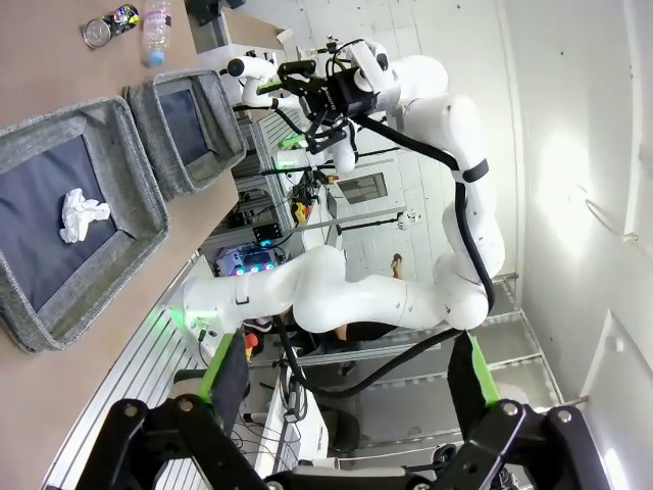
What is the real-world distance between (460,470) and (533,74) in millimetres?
3077

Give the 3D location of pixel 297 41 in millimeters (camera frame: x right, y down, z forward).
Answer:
(-299, -1839, 2893)

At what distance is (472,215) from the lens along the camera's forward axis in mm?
620

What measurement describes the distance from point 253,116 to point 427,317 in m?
1.36

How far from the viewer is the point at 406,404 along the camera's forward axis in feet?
10.82

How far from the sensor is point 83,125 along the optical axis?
0.41 m

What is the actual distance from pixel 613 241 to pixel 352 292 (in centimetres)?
197.3

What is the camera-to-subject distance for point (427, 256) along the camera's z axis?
3604 millimetres

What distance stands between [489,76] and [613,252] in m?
1.83

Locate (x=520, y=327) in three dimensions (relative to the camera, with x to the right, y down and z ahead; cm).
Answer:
(212.1, 85.6, 372.1)

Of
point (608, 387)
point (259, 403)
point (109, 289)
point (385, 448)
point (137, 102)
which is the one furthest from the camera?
point (385, 448)

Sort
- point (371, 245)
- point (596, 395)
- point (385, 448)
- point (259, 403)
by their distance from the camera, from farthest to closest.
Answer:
point (371, 245)
point (385, 448)
point (596, 395)
point (259, 403)

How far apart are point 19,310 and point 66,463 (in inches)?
14.26

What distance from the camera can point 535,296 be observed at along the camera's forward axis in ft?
11.38

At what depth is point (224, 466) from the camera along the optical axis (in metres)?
0.08

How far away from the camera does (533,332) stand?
3.62 metres

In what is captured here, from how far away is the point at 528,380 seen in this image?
3.18m

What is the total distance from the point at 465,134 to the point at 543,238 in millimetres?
2953

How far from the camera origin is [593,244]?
2072 millimetres

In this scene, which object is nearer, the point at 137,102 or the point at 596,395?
the point at 137,102

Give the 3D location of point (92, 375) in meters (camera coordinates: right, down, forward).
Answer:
(-0.312, 0.162, 0.393)

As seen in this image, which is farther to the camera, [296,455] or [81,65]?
[296,455]

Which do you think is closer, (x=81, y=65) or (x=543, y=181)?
(x=81, y=65)
